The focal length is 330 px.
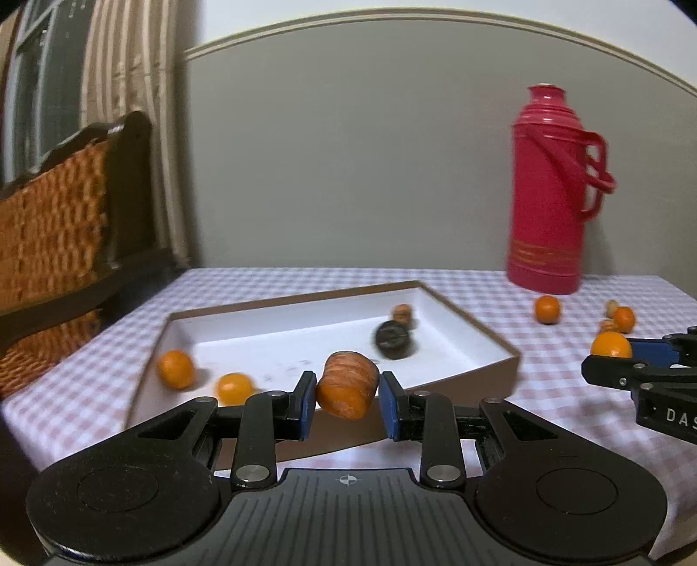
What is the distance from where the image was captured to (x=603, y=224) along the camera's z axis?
1.793ft

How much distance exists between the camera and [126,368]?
0.317m

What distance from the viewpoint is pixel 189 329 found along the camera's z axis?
1.189 ft

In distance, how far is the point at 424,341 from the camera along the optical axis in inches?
14.45

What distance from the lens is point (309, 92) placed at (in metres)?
0.564

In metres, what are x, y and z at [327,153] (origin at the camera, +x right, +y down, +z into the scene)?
(-0.045, -0.295, 0.608)

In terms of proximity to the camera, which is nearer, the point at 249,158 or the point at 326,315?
the point at 326,315

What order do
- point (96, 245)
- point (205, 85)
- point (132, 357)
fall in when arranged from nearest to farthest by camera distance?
1. point (132, 357)
2. point (96, 245)
3. point (205, 85)

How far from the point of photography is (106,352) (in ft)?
1.139

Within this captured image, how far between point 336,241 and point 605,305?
538mm

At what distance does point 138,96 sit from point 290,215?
0.501 m

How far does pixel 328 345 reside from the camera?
36.5cm

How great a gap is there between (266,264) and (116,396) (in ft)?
1.604

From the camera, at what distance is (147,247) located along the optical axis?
0.636 metres

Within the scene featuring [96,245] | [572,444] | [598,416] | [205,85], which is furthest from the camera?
[205,85]

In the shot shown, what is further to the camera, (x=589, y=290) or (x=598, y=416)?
(x=589, y=290)

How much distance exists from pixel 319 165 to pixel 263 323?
1.253ft

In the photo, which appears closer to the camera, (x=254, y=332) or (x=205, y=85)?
(x=254, y=332)

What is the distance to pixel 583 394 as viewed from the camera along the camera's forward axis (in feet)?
0.817

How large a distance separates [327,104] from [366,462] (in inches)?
24.49

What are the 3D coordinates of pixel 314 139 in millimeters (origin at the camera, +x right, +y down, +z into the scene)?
(-71, -325, 600)

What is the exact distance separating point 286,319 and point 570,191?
47.3 cm

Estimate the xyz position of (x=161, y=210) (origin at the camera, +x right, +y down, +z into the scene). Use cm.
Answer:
(-43.5, -20.7, 64.5)
